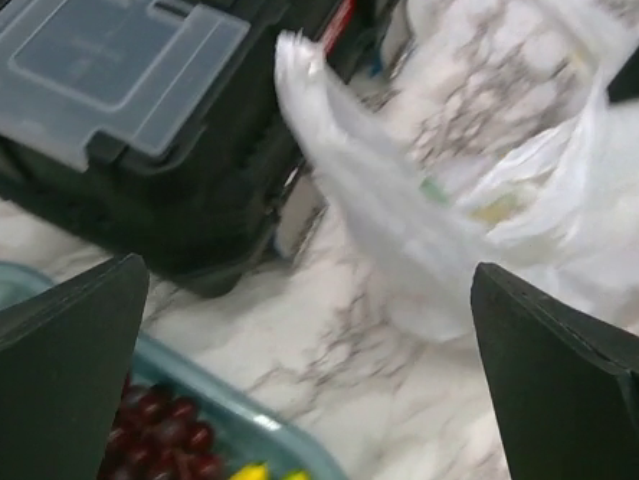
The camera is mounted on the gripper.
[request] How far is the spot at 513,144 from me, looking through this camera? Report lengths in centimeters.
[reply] 54.6
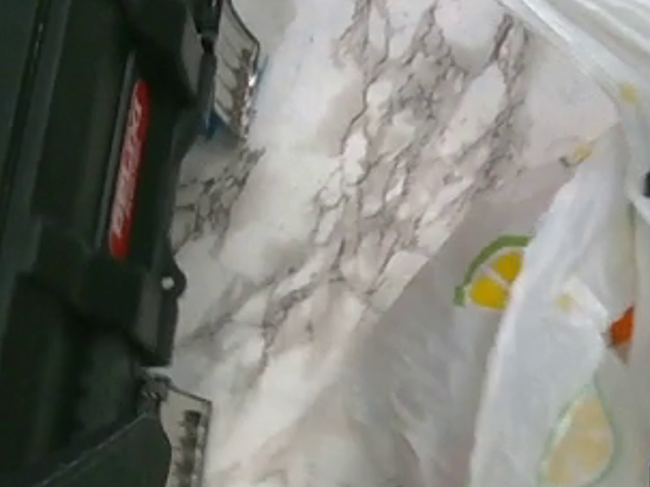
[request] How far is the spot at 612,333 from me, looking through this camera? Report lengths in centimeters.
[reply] 36.6
